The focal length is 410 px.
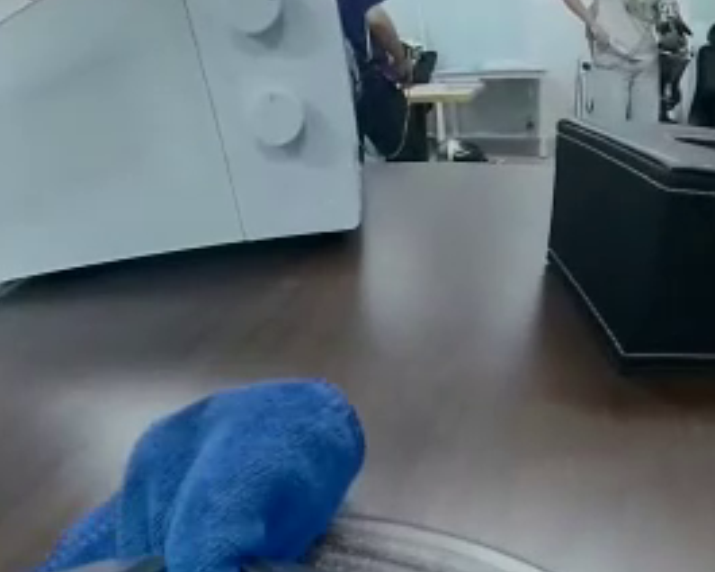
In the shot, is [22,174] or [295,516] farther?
[22,174]

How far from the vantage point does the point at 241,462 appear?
9.9 cm

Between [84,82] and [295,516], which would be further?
[84,82]

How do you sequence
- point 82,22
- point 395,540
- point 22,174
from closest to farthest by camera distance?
1. point 395,540
2. point 82,22
3. point 22,174

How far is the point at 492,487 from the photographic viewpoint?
0.482ft

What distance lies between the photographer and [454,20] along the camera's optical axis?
13.054 feet

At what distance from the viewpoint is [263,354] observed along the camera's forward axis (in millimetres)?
225

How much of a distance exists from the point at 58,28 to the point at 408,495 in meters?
0.385

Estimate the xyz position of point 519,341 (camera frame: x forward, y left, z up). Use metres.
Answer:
(0.226, -0.087, -0.027)

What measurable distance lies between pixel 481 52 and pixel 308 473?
4.765 m

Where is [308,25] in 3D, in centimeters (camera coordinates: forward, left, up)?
(26.1, 2.2, 17.4)

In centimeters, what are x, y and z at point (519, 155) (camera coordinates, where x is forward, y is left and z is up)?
(404.5, -156.0, 123.4)

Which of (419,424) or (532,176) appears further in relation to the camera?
(532,176)

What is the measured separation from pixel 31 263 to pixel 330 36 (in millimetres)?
357

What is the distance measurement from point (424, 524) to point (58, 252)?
0.397 m

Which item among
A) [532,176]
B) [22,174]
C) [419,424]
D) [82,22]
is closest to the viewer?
[419,424]

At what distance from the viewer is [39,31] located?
23.9cm

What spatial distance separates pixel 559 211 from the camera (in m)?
0.275

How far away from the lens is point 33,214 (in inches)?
12.29

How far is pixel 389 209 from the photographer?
0.427m

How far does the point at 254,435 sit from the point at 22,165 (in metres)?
0.364

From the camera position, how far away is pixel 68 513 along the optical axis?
0.125m

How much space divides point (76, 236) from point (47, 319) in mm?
89
